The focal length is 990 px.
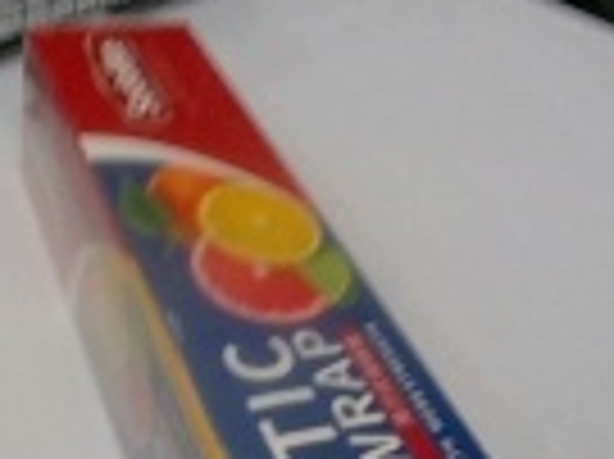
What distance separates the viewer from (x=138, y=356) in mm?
212

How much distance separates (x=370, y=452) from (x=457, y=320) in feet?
0.42

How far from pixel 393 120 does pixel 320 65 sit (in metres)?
0.05

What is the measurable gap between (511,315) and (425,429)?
0.13 metres

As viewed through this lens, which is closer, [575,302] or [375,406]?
[375,406]

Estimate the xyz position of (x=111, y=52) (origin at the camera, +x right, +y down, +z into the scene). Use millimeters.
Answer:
(-57, -50, 288)

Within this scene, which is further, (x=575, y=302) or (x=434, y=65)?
(x=434, y=65)

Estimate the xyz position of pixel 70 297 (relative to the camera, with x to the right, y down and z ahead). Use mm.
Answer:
(-66, 19, 272)

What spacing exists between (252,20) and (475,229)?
15.6 centimetres

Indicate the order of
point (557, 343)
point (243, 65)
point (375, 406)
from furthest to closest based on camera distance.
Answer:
point (243, 65) > point (557, 343) > point (375, 406)

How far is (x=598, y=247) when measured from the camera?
35.1 centimetres

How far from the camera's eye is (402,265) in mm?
322

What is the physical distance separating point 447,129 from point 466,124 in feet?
0.04

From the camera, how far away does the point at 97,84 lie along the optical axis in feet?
0.89

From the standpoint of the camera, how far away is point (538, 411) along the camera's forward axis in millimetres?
280

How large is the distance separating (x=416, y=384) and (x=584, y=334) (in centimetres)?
12.7

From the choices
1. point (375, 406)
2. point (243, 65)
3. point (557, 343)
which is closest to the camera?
point (375, 406)

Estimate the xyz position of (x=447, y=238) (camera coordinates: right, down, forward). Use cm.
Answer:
(4.7, 0.4, 33.9)

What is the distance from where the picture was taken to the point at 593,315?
319mm

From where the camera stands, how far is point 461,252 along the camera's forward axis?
33.4 centimetres

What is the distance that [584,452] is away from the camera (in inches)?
10.64

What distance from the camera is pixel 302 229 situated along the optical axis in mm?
235

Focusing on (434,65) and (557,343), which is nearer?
(557,343)
